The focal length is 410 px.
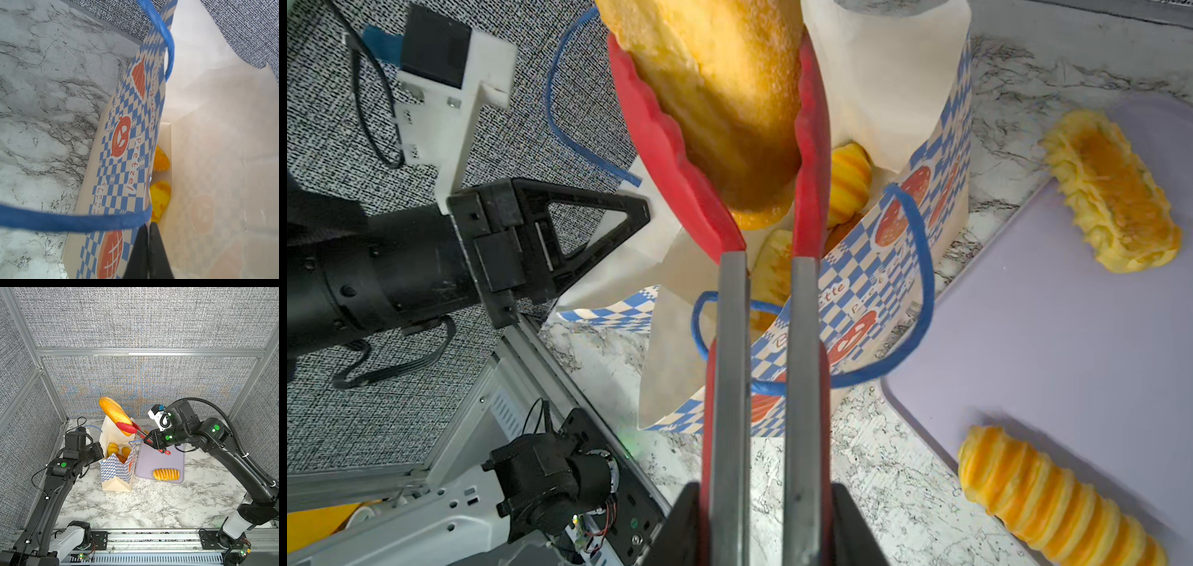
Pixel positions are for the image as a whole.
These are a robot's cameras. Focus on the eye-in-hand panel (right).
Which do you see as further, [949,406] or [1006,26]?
[1006,26]

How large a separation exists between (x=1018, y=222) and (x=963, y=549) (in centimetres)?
29.7

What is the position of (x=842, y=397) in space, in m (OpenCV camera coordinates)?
(0.111, 0.114, 0.432)

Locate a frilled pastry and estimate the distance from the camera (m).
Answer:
[1108,202], 0.328 m

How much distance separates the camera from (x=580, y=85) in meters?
0.618

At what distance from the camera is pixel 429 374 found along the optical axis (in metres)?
0.668

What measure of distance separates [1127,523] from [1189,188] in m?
0.279

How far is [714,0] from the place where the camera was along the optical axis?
105 millimetres

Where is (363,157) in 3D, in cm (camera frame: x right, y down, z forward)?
(-42.8, -13.5, 49.2)

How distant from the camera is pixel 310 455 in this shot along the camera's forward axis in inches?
23.88

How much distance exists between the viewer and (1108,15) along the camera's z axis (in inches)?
16.04

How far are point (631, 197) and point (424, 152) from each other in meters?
0.105

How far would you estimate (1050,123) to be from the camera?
1.336 feet

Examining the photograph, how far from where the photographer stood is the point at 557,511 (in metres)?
0.439

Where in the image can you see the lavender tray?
(1146, 366)

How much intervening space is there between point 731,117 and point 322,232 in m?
0.206

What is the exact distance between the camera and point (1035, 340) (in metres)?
0.366

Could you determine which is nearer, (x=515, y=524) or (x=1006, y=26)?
(x=515, y=524)

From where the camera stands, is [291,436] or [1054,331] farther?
[291,436]
